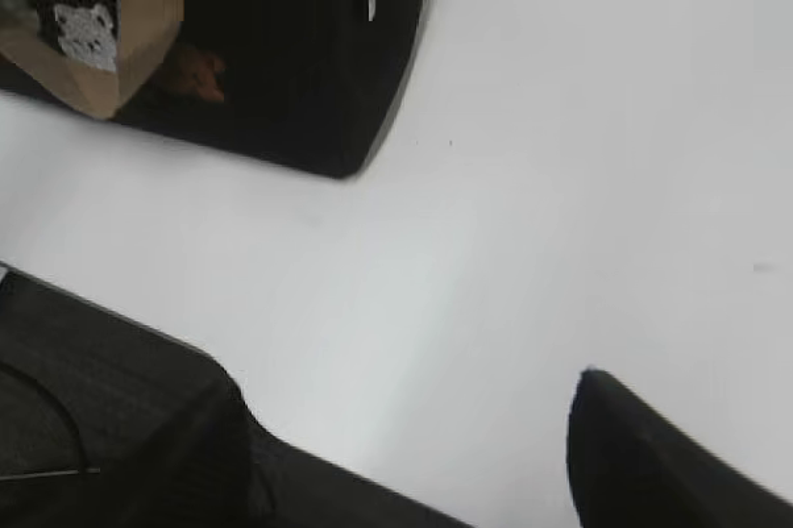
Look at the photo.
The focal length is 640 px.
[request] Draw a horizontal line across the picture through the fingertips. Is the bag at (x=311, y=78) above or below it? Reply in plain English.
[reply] The bag at (x=311, y=78) appears above the fingertips in the picture.
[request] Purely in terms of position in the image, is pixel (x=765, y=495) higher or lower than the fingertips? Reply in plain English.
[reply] Pixel (x=765, y=495) is lower in the image.
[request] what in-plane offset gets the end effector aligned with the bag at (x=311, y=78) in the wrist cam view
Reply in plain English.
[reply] The planar move that aligns the end effector with the bag at (x=311, y=78) is 0.041m to the left and 0.040m up.
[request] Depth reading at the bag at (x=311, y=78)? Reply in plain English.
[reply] The bag at (x=311, y=78) is at a depth of 0.289m.
